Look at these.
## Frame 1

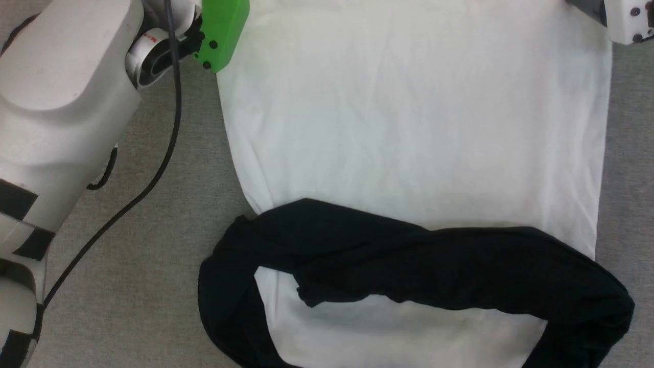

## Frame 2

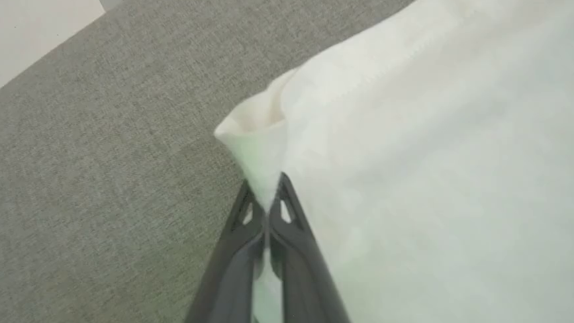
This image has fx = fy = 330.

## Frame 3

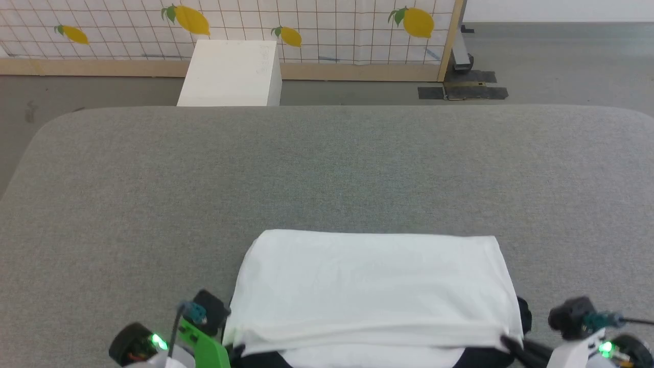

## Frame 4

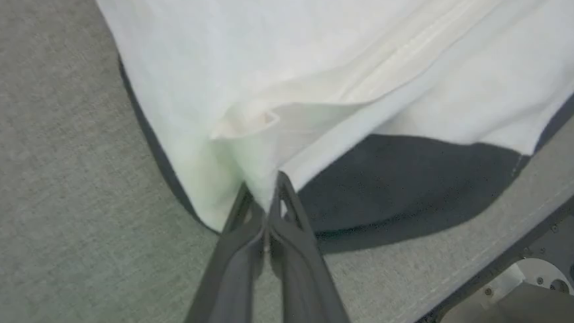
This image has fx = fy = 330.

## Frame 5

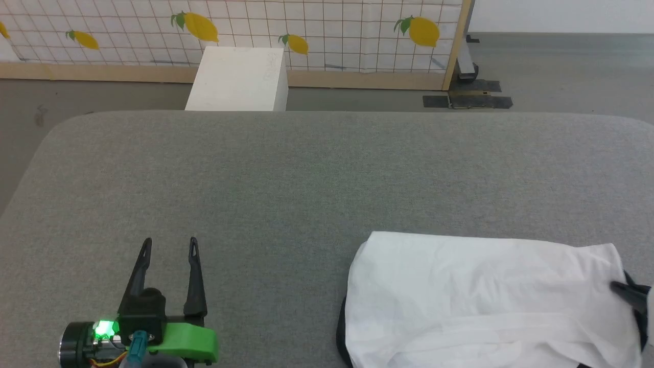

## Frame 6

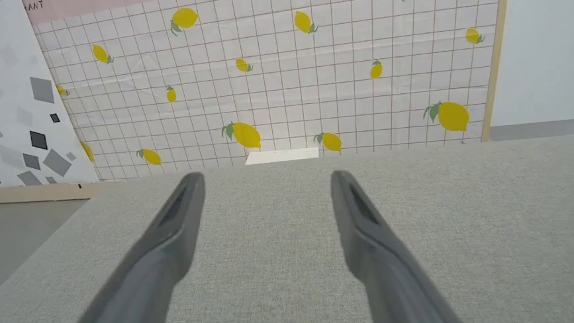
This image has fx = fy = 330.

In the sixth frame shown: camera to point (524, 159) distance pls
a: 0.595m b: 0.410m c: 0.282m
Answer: b: 0.410m
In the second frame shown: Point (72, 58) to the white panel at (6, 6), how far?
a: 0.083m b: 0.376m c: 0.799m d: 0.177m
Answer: b: 0.376m
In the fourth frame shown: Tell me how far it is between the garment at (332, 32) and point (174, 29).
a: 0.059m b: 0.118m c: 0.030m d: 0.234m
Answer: a: 0.059m
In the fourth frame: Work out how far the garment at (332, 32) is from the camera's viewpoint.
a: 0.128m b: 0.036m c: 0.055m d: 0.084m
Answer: a: 0.128m
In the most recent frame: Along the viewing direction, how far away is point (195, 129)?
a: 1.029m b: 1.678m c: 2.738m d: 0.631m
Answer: a: 1.029m
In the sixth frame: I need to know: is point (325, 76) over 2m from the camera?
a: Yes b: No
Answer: b: No
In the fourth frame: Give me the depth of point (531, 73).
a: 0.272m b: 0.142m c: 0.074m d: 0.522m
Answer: b: 0.142m
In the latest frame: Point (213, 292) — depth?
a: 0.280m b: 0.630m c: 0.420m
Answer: a: 0.280m
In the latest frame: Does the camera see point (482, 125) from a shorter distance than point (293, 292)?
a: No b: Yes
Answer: a: No
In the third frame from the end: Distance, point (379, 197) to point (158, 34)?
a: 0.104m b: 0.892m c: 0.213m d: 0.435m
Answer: a: 0.104m
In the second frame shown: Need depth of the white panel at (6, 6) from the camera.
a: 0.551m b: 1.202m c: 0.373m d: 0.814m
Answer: c: 0.373m
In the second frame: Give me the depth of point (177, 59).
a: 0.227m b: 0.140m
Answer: b: 0.140m
